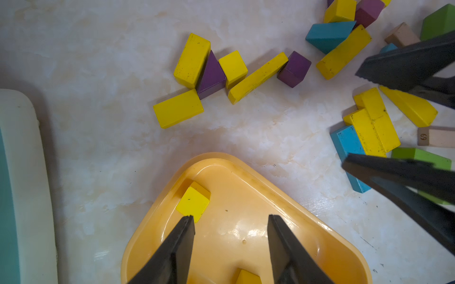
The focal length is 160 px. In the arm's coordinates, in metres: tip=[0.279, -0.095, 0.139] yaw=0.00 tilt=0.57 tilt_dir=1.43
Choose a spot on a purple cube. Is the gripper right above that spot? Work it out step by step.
Purple cube: at (294, 68)
Where the gripper would land: (221, 183)
Error right in the image: about 0.098 m
Error up in the image: about 0.145 m
Image right, in the arm's axes = (cos(yaw), sin(yaw)) = (cos(0.00), sin(0.00)) = (1.000, 0.000)
Image up, in the arm's axes = (-sin(yaw), cos(yaw)) = (0.000, 1.000)
Move = error right * image right + error up * image up = 0.098 * (1.000, 0.000) + 0.145 * (0.000, 1.000) = (0.098, 0.145) m
New position = tip + move = (0.279, -0.095) + (0.098, 0.145) = (0.377, 0.050) m
Distance to move = sqrt(0.098^2 + 0.145^2) = 0.175 m
Lined up (within 0.02 m)? 0.175 >= 0.02, so no
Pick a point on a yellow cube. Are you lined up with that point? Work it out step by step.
Yellow cube: at (194, 203)
Where the gripper would land: (221, 183)
Error right in the image: about -0.033 m
Error up in the image: about -0.015 m
Image right, in the arm's axes = (cos(yaw), sin(yaw)) = (cos(0.00), sin(0.00)) = (1.000, 0.000)
Image up, in the arm's axes = (-sin(yaw), cos(yaw)) = (0.000, 1.000)
Move = error right * image right + error up * image up = -0.033 * (1.000, 0.000) + (-0.015) * (0.000, 1.000) = (-0.033, -0.015) m
New position = tip + move = (0.279, -0.095) + (-0.033, -0.015) = (0.246, -0.110) m
Distance to move = sqrt((-0.033)^2 + (-0.015)^2) = 0.036 m
Lined up (within 0.02 m)? 0.036 >= 0.02, so no
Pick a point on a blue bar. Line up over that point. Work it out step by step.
Blue bar: at (349, 145)
Where the gripper would land: (221, 183)
Error right in the image: about 0.186 m
Error up in the image: about 0.049 m
Image right, in the arm's axes = (cos(yaw), sin(yaw)) = (cos(0.00), sin(0.00)) = (1.000, 0.000)
Image up, in the arm's axes = (-sin(yaw), cos(yaw)) = (0.000, 1.000)
Move = error right * image right + error up * image up = 0.186 * (1.000, 0.000) + 0.049 * (0.000, 1.000) = (0.186, 0.049) m
New position = tip + move = (0.279, -0.095) + (0.186, 0.049) = (0.465, -0.046) m
Distance to move = sqrt(0.186^2 + 0.049^2) = 0.192 m
Lined up before moving (within 0.02 m)? 0.192 >= 0.02, so no
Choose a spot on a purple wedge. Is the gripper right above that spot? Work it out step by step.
Purple wedge: at (211, 73)
Where the gripper would land: (221, 183)
Error right in the image: about -0.013 m
Error up in the image: about 0.135 m
Image right, in the arm's axes = (cos(yaw), sin(yaw)) = (cos(0.00), sin(0.00)) = (1.000, 0.000)
Image up, in the arm's axes = (-sin(yaw), cos(yaw)) = (0.000, 1.000)
Move = error right * image right + error up * image up = -0.013 * (1.000, 0.000) + 0.135 * (0.000, 1.000) = (-0.013, 0.135) m
New position = tip + move = (0.279, -0.095) + (-0.013, 0.135) = (0.266, 0.040) m
Distance to move = sqrt((-0.013)^2 + 0.135^2) = 0.136 m
Lined up (within 0.02 m)? 0.136 >= 0.02, so no
